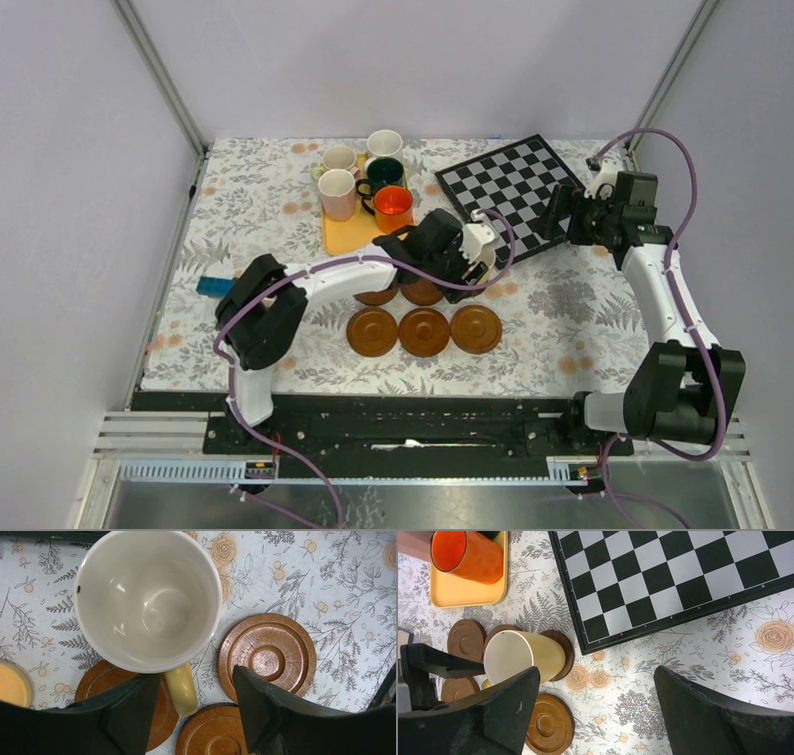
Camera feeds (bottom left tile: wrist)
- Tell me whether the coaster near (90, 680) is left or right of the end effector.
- Looks like left.
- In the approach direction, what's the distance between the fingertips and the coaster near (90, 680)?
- Looks like 2.2 centimetres.
